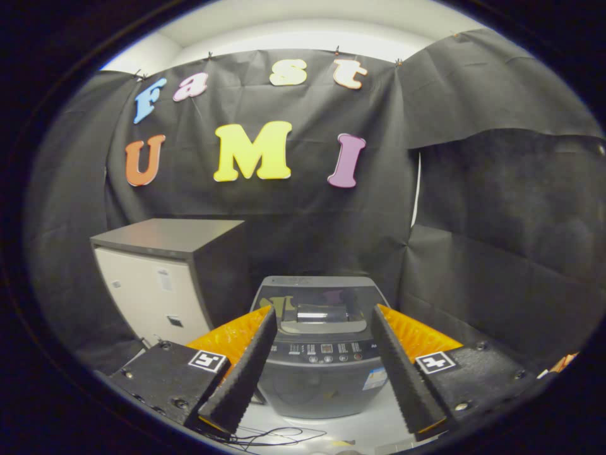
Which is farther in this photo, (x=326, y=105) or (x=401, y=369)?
(x=326, y=105)

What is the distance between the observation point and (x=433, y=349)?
66mm

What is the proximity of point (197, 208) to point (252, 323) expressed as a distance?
35.36 inches

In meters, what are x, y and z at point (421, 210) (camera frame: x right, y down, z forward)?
(0.536, -0.090, 0.808)

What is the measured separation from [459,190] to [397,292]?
2.071 feet

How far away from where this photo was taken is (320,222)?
3.057ft

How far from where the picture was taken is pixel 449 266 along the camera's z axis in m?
0.633

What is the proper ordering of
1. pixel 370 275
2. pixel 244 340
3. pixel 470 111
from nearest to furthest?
pixel 244 340 < pixel 470 111 < pixel 370 275

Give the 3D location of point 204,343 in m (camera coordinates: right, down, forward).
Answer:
(-0.057, 0.071, 0.083)

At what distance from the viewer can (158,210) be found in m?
0.843

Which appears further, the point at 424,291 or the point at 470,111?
the point at 424,291

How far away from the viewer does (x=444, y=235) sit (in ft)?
2.227

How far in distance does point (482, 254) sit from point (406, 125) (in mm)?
759

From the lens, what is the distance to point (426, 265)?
749 mm

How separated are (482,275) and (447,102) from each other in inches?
31.49

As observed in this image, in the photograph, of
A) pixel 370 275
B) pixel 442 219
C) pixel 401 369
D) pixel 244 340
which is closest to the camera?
pixel 401 369

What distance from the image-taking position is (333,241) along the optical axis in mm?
957

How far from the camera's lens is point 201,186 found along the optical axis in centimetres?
83.8

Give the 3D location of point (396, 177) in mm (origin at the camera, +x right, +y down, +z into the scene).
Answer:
(425, -266, 841)

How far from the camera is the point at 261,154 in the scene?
82.3 centimetres

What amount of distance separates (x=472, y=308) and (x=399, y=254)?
1.536 feet

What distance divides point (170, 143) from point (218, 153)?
0.983ft

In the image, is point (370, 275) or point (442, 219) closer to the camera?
point (442, 219)
